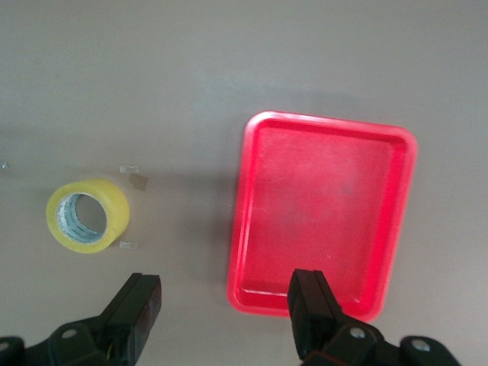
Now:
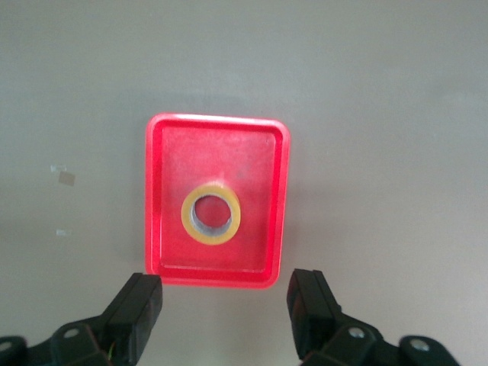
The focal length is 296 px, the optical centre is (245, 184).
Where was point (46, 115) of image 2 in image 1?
[119, 104]
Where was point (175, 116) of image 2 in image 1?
[283, 115]
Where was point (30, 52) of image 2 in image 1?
[107, 27]
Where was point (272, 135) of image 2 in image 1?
[391, 145]
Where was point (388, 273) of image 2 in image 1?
out of view
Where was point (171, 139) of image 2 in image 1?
[269, 142]
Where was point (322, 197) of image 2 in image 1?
[438, 220]
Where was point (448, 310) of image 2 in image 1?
out of view
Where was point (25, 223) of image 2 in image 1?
[84, 231]
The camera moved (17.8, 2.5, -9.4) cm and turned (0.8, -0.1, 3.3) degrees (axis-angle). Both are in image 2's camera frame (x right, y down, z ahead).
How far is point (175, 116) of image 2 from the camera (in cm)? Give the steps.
Same point in image 1: (283, 115)
Lens distortion: small
Without the rotation = (283, 115) rotated by (-0.8, 0.1, -3.3) degrees = (279, 117)
Disparity in x = 279 - 175 = 104 px
Pixels from centre = 279 - 245 = 34 px
Depth = (focal length * move right - pixels from centre * move ahead) / disparity = (296 * 17.8 - 34 * (-9.4)) / 104 = (5268.8 - (-319.6)) / 104 = 5588.4 / 104 = 53.7 cm
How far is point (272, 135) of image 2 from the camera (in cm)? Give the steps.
Same point in image 1: (391, 145)
Lens distortion: small
Without the rotation = (391, 145) rotated by (-0.8, 0.1, -3.3) degrees = (389, 141)
Disparity in x = 389 - 272 = 117 px
Pixels from centre = 389 - 245 = 144 px
Depth = (focal length * move right - pixels from centre * move ahead) / disparity = (296 * 17.8 - 144 * (-9.4)) / 117 = (5268.8 - (-1353.6)) / 117 = 6622.4 / 117 = 56.6 cm
